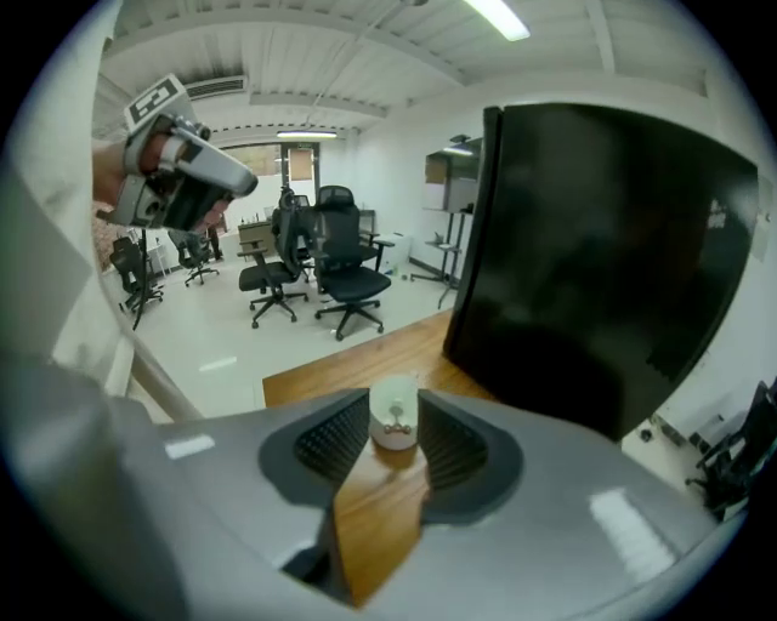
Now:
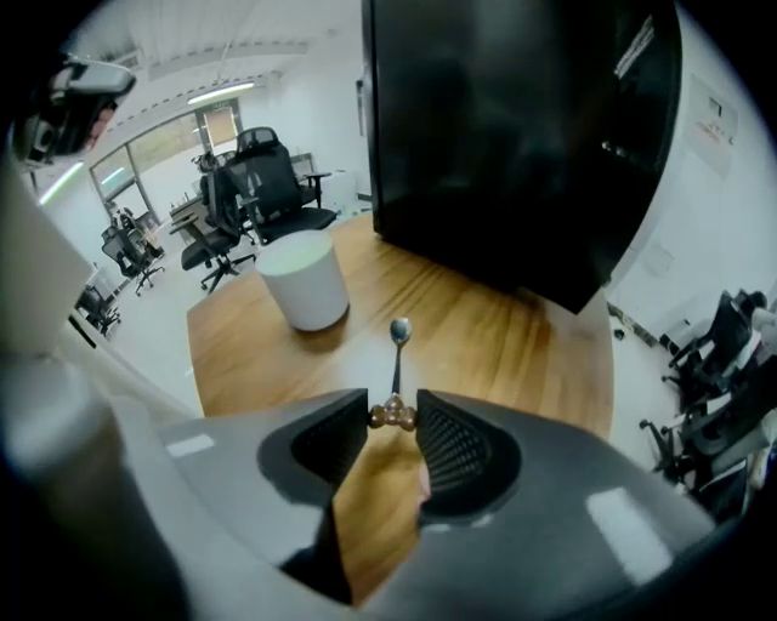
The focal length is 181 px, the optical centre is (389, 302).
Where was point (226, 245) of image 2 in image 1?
[285, 281]
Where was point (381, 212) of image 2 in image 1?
[456, 340]
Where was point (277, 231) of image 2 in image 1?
[335, 284]
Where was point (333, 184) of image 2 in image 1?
[392, 251]
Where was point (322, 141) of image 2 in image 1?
[387, 202]
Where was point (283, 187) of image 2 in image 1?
[349, 245]
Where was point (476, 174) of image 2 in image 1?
[546, 353]
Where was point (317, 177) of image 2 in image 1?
[381, 244]
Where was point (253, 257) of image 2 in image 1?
[304, 296]
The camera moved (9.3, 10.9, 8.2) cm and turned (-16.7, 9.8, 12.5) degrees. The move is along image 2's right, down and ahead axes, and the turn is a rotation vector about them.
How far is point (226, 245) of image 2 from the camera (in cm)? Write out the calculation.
In image 1: (285, 281)
Lens distortion: too large to triangulate
Depth ≈ 119.2 cm
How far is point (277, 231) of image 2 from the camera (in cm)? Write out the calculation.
In image 1: (335, 284)
Lens distortion: too large to triangulate
Depth ≈ 110.7 cm
